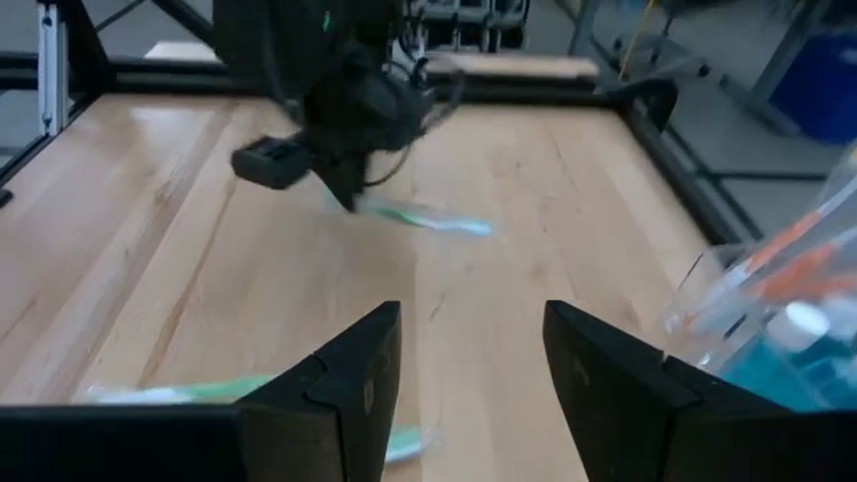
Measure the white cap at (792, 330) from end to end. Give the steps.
Physical size ≈ 3.0 cm
Edges: (778, 344), (818, 308)
Size in pixels = √((818 − 778)² + (344 − 308)²) = 54 px
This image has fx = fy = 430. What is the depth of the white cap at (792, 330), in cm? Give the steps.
Distance = focal length × physical size ÷ size in pixels = 430 × 3.0 ÷ 54 = 23.9 cm
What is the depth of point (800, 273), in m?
0.28
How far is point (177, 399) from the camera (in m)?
0.29
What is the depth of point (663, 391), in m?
0.06
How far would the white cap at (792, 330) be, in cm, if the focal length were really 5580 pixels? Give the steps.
Distance = focal length × physical size ÷ size in pixels = 5580 × 3.0 ÷ 54 = 310.0 cm
